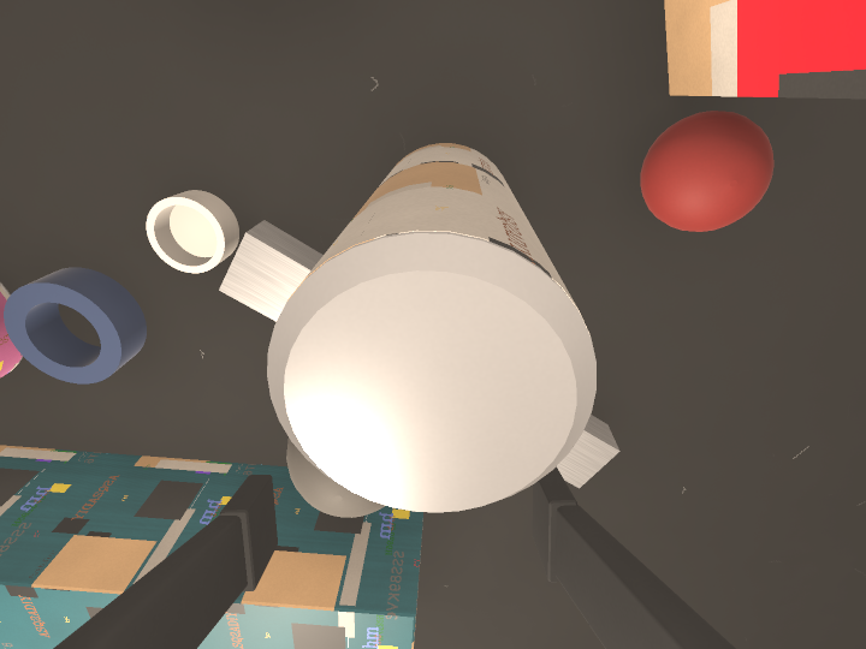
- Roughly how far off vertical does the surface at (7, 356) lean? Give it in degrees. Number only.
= 1
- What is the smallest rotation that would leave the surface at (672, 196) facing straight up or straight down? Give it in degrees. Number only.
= 50
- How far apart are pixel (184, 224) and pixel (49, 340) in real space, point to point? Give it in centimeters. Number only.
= 9
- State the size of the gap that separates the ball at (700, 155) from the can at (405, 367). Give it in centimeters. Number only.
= 5
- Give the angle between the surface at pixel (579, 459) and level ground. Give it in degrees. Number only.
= 0
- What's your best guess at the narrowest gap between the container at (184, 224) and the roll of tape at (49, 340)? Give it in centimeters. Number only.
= 4
